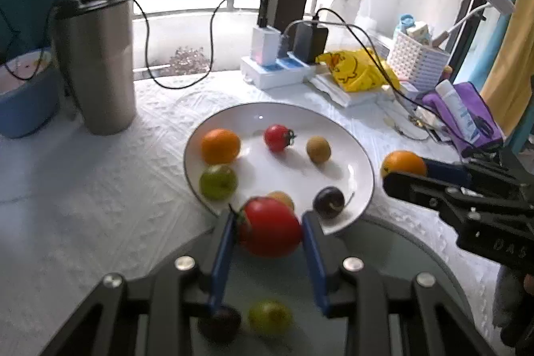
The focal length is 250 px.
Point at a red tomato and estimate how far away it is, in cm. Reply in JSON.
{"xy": [271, 227], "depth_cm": 10.6}
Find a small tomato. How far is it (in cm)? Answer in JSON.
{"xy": [278, 138], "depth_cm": 24.2}
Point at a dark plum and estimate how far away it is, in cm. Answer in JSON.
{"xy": [221, 323], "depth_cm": 12.1}
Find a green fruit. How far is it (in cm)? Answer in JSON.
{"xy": [270, 316], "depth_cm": 12.5}
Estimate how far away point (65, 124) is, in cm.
24.5
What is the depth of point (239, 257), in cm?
17.7
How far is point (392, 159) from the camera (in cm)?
15.3
